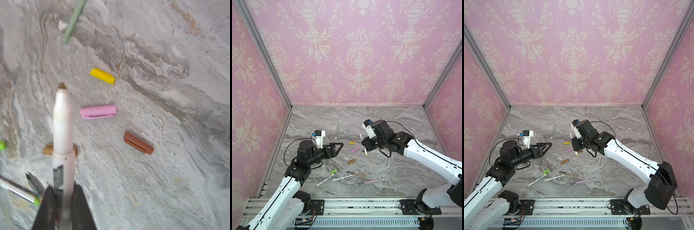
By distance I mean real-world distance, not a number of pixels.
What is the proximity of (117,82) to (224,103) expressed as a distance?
0.141 metres

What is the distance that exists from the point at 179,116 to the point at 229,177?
0.086 meters

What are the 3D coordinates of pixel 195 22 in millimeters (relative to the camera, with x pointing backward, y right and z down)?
(-301, 115, -132)

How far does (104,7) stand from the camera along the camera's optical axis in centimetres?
30.9

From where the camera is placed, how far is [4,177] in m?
0.286

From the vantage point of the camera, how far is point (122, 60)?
29.9 centimetres

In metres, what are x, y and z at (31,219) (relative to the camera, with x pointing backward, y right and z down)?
(-0.279, -0.135, 0.160)

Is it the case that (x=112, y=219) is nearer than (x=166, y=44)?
Yes

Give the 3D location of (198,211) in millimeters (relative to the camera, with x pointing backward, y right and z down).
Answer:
(-277, 97, 111)

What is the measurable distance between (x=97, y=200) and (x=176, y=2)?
0.312 meters

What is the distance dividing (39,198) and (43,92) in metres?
0.167

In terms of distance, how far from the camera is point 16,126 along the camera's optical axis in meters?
0.294

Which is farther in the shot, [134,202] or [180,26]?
[180,26]

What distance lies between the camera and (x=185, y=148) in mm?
285

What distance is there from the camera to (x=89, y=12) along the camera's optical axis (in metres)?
0.310

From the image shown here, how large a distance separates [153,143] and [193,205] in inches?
3.23

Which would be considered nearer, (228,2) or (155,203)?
(155,203)

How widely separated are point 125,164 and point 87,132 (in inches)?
2.74

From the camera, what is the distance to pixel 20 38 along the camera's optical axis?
12.25 inches

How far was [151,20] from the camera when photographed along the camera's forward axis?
304 millimetres

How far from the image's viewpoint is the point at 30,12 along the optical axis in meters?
0.316
